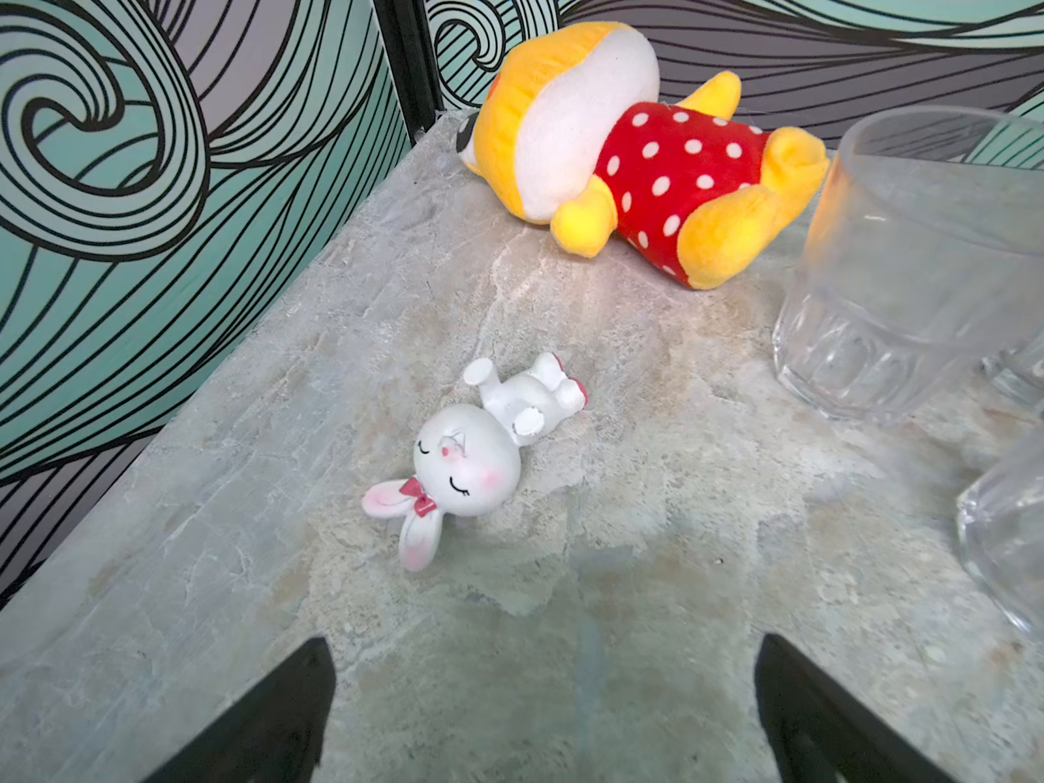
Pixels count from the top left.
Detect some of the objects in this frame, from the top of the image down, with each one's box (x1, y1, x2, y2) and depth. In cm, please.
1. yellow plush toy: [457, 22, 828, 289]; 22.6 cm
2. white bunny figurine: [362, 352, 587, 572]; 15.5 cm

